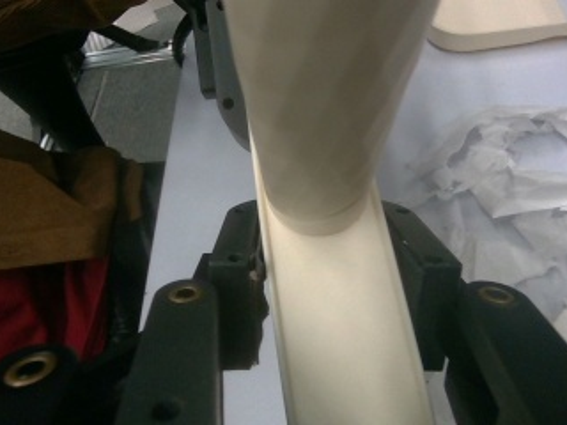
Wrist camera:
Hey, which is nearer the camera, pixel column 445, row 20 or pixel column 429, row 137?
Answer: pixel column 429, row 137
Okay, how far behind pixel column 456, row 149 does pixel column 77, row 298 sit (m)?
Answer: 0.084
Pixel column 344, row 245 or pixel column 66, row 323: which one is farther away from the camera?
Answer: pixel column 66, row 323
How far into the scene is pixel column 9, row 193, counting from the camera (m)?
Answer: 0.303
